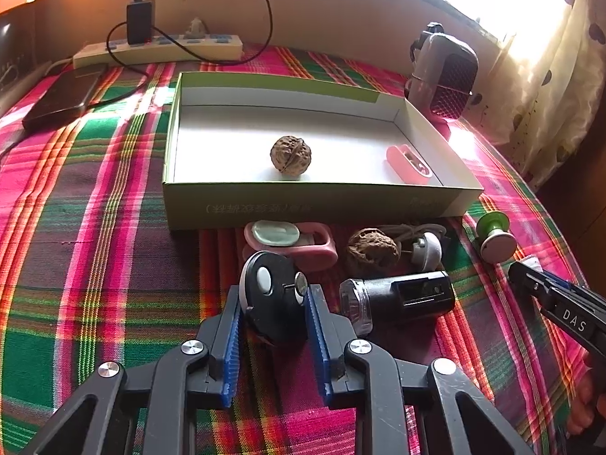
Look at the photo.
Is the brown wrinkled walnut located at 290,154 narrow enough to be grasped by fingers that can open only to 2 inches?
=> Yes.
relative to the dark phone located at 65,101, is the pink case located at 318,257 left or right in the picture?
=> Right.
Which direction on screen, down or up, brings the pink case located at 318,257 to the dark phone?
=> Up.
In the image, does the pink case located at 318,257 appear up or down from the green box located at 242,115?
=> Down.
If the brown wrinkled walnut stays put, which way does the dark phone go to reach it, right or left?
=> Right.
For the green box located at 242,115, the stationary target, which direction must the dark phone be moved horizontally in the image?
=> Right.
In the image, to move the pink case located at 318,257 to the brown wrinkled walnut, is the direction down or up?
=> Up.
